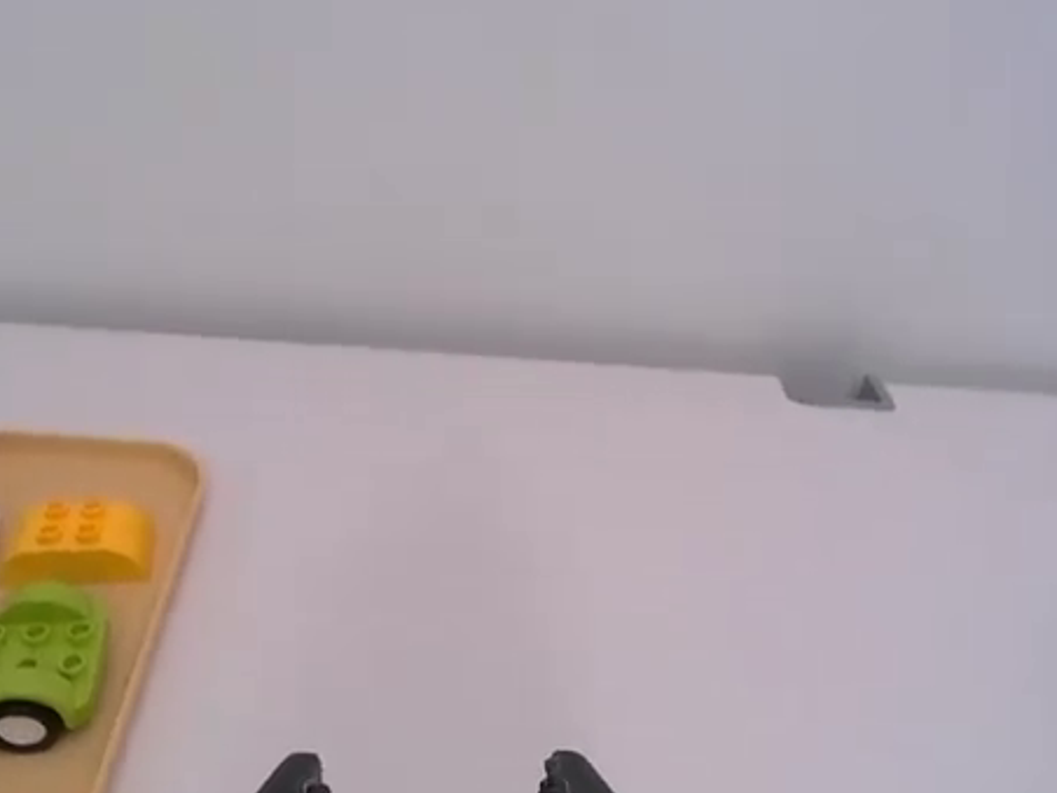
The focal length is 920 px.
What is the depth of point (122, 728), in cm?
33.6
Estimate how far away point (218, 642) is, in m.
0.381
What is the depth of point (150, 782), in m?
0.329
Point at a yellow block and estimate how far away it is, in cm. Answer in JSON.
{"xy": [80, 539], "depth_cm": 39.0}
